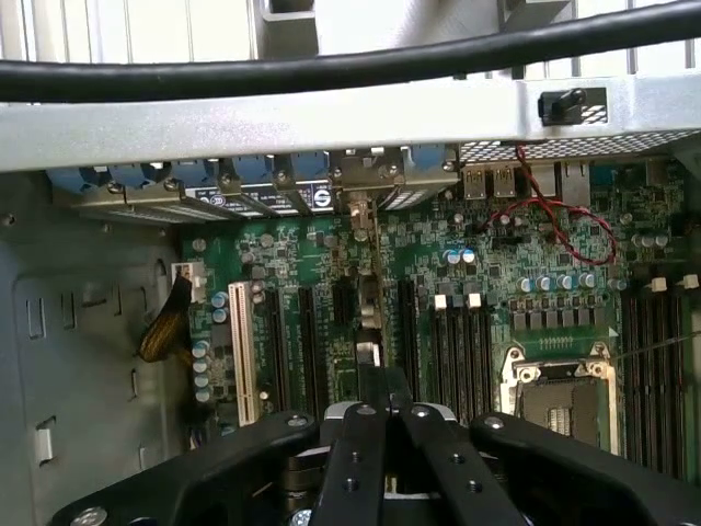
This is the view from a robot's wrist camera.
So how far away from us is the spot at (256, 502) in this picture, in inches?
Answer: about 4 inches
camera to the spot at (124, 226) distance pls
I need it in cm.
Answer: about 21 centimeters
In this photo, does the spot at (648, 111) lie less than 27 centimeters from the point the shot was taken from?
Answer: yep
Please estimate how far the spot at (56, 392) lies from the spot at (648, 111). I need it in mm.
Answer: about 213 millimeters
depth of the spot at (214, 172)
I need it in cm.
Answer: about 15 centimeters
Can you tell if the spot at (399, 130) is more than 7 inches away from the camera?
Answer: nope
